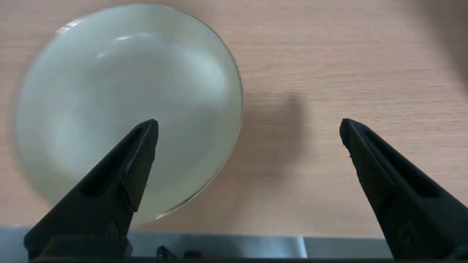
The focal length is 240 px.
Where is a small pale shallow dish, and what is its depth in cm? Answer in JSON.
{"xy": [125, 109], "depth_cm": 17.1}
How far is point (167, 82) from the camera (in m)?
0.18
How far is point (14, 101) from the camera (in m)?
0.17
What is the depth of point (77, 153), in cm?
16.2
